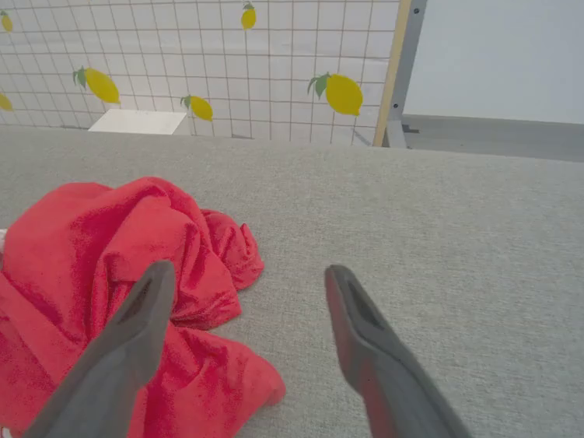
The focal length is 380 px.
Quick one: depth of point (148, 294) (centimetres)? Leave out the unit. 9.0
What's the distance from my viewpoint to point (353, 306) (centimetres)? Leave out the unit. 9.4
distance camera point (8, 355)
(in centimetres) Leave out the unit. 15.7
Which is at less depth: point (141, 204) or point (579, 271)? point (141, 204)
